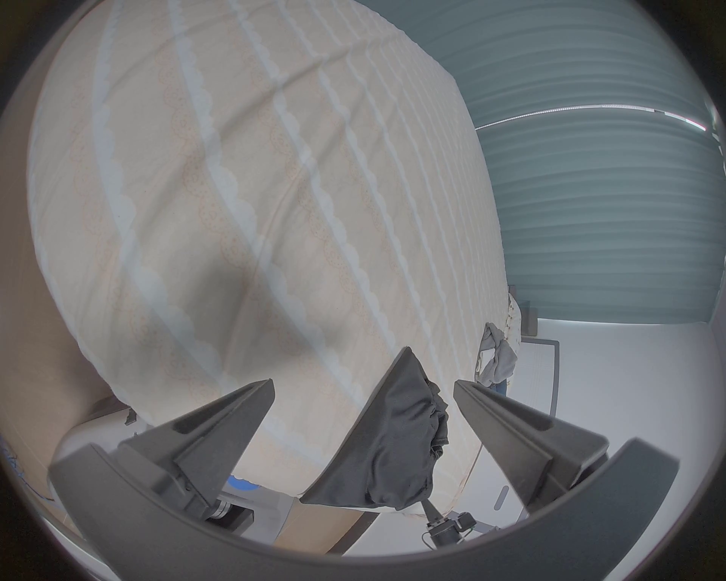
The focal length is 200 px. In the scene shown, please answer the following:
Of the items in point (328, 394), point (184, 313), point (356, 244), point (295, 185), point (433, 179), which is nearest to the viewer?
point (184, 313)

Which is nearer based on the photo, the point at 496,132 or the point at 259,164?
the point at 259,164

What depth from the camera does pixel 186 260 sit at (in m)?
0.094

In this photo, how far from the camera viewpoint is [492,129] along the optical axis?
0.907 metres

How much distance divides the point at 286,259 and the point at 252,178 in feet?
0.219

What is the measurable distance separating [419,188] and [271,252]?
259 mm

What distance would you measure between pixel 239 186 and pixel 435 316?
0.324m

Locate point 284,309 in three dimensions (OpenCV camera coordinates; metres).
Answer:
(-0.058, 0.014, 0.144)

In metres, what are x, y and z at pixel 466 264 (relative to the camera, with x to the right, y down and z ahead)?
(0.264, -0.066, 0.455)

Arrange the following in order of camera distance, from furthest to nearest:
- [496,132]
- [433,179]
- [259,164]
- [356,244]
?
[496,132], [433,179], [356,244], [259,164]

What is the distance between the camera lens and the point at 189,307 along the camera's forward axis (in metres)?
0.096

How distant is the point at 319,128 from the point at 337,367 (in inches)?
9.21

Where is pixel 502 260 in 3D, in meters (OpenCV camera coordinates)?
(0.890, -0.190, 1.066)

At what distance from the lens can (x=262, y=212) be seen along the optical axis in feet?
0.421

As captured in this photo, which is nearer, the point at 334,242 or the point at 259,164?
the point at 259,164

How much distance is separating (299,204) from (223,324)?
0.353 feet

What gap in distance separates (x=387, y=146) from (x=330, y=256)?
0.614ft

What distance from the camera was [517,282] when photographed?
149.4cm

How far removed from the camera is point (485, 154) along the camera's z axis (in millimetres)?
1042

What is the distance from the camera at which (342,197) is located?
0.593 feet

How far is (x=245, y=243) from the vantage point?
121 millimetres

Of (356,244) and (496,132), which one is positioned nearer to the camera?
(356,244)

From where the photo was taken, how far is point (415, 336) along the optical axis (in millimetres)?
283
